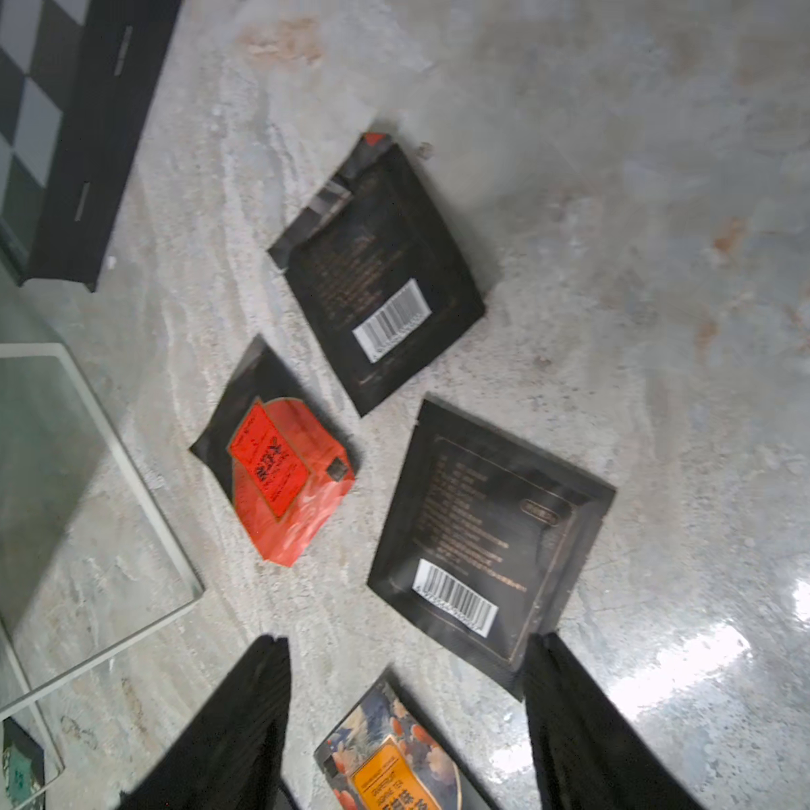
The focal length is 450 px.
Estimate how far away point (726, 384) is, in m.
0.143
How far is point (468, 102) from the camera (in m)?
0.171
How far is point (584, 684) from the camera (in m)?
0.080
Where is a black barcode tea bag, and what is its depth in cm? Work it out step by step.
Location: (370, 262)
Edge pixels: (324, 185), (428, 363)
Size in the image = √((428 - 324)² + (363 - 185)²) = 206 px
Real size ≈ 8.2 cm
Distance from the camera = focal length × real size / size in the image = 450 × 8.2 / 206 = 17.9 cm
